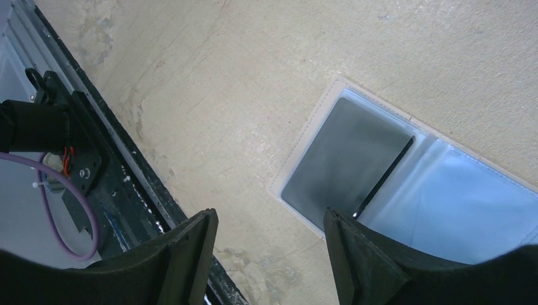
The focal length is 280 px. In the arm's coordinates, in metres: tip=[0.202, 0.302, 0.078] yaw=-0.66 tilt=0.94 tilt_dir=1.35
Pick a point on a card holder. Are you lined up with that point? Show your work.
Card holder: at (445, 197)
Spot straight below the gripper: (311, 193)
Offset right in the picture ≈ 0.082 m
Offset up in the picture ≈ 0.002 m
Picture right, in the arm's axes = (cos(yaw), sin(yaw)) = (cos(-0.66), sin(-0.66)) = (0.790, -0.613)
Picture up, in the arm's axes = (-sin(yaw), cos(yaw)) = (0.613, 0.790)
Move = offset right * picture right + offset up * picture up = 0.082 * (0.790, -0.613) + 0.002 * (0.613, 0.790) = (0.066, -0.049) m
Goal = tip + move = (0.202, 0.302) + (0.066, -0.049) = (0.268, 0.253) m
Length of the move = sqrt(0.066^2 + (-0.049)^2) = 0.082 m
Lined up (within 0.02 m)? 0.082 >= 0.02, so no
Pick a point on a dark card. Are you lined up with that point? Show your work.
Dark card: at (346, 162)
Spot straight below the gripper: (311, 193)
Offset right in the picture ≈ 0.025 m
Offset up in the picture ≈ 0.022 m
Picture right, in the arm's axes = (cos(yaw), sin(yaw)) = (cos(-0.66), sin(-0.66)) = (0.790, -0.613)
Picture up, in the arm's axes = (-sin(yaw), cos(yaw)) = (0.613, 0.790)
Move = offset right * picture right + offset up * picture up = 0.025 * (0.790, -0.613) + 0.022 * (0.613, 0.790) = (0.033, 0.002) m
Goal = tip + move = (0.202, 0.302) + (0.033, 0.002) = (0.235, 0.304) m
Length of the move = sqrt(0.033^2 + 0.002^2) = 0.033 m
Lined up (within 0.02 m)? 0.033 >= 0.02, so no
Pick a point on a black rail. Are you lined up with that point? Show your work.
Black rail: at (94, 164)
Spot straight below the gripper: (311, 193)
Offset right in the picture ≈ -0.285 m
Offset up in the picture ≈ 0.016 m
Picture right, in the arm's axes = (cos(yaw), sin(yaw)) = (cos(-0.66), sin(-0.66)) = (0.790, -0.613)
Picture up, in the arm's axes = (-sin(yaw), cos(yaw)) = (0.613, 0.790)
Move = offset right * picture right + offset up * picture up = -0.285 * (0.790, -0.613) + 0.016 * (0.613, 0.790) = (-0.215, 0.187) m
Goal = tip + move = (0.202, 0.302) + (-0.215, 0.187) = (-0.013, 0.489) m
Length of the move = sqrt((-0.215)^2 + 0.187^2) = 0.285 m
Lined up (within 0.02 m)? 0.285 >= 0.02, so no
